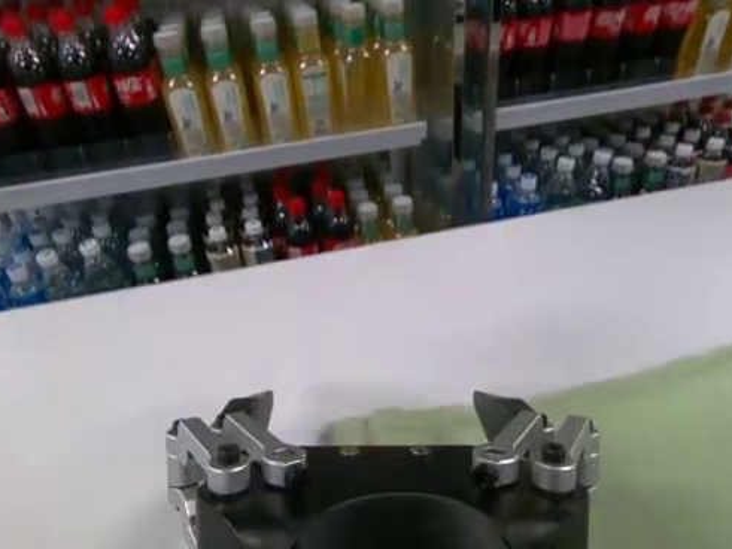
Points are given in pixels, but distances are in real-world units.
Query: Can you estimate how far pixel (580,161) is from pixel (30,370)?
Result: 105.2 cm.
Query: Say the depth of pixel (391,63).
Result: 83.8 cm.
Query: Between pixel (30,370) and pixel (580,161), which is further from where the shot was taken?
Result: Pixel (580,161).
Query: Pick the nearer of pixel (491,169) and pixel (394,315).
Result: Pixel (394,315).
Query: Which lies at the greater depth: pixel (695,251) or pixel (465,103)?
Result: Pixel (465,103).
